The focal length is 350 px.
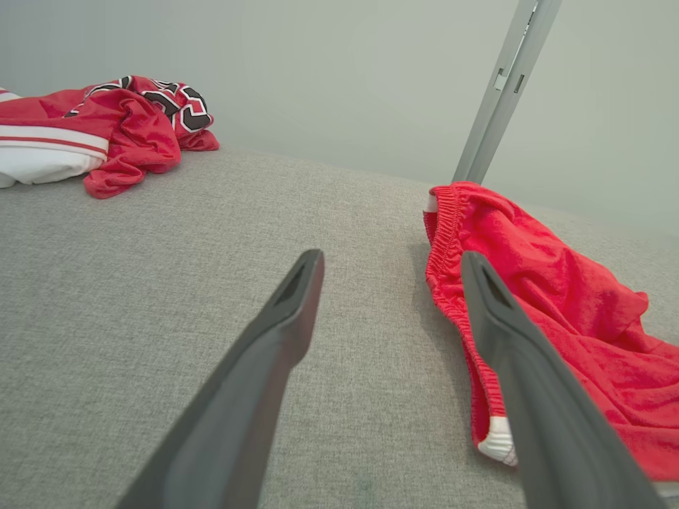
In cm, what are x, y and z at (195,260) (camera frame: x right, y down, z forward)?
(-9.9, 0.4, 24.8)

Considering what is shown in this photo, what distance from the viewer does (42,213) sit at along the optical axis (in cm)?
26.8

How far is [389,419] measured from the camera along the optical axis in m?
0.182

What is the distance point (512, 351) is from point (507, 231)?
8.20 inches

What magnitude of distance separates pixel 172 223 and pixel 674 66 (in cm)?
90.8

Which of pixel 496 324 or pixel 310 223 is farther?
pixel 310 223

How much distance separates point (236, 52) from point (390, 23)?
28.1 cm

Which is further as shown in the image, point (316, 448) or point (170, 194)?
point (170, 194)

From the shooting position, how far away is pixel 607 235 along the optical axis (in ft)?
1.368

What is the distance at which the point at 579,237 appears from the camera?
0.387 m

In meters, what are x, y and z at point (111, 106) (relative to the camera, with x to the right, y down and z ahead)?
(-0.212, -0.138, 0.331)

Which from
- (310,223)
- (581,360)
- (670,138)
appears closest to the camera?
(581,360)

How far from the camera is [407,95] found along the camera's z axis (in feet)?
2.122

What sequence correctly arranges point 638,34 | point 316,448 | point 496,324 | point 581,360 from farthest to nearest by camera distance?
point 638,34 → point 581,360 → point 316,448 → point 496,324

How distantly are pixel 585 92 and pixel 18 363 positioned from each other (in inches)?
34.40

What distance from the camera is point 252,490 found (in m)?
0.064

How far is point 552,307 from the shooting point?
0.728 feet

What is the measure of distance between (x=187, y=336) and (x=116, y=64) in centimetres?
67.6

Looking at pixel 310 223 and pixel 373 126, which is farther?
pixel 373 126

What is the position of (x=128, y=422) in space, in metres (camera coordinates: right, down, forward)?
(-0.096, 0.077, 0.166)

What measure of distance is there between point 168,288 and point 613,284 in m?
0.296

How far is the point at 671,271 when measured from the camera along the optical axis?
0.362 m

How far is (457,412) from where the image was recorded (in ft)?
0.620
